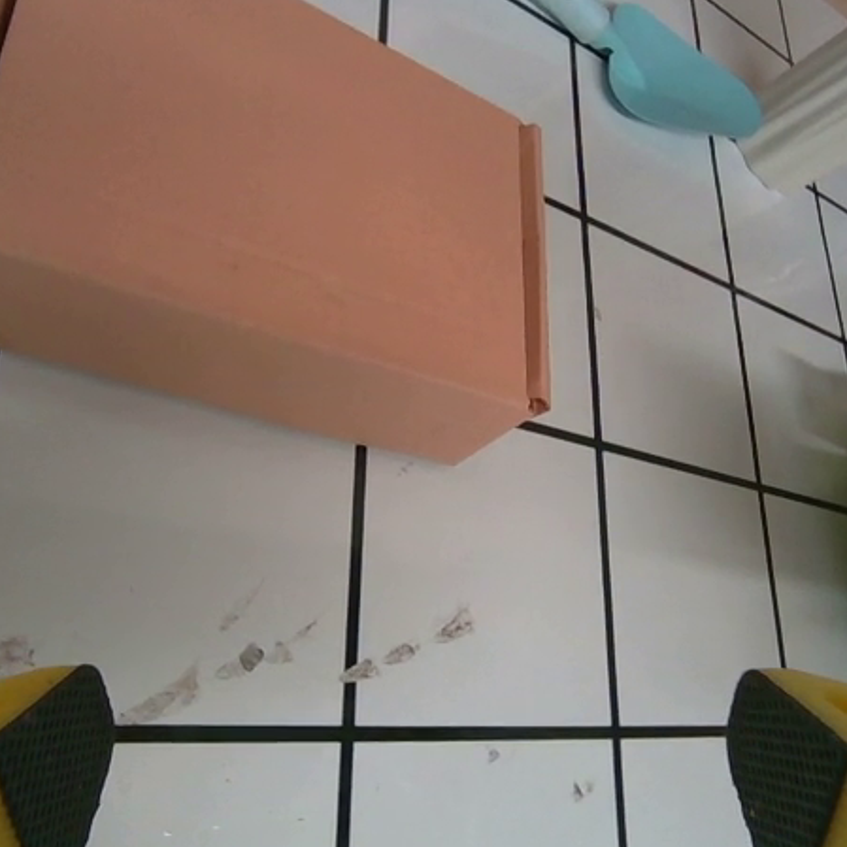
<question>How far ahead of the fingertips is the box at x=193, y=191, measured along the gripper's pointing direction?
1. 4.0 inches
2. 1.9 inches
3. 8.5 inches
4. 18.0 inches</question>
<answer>1.</answer>
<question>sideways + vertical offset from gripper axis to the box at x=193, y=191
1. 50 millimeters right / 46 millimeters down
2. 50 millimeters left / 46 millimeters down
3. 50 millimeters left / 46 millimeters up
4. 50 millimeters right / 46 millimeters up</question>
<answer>3.</answer>
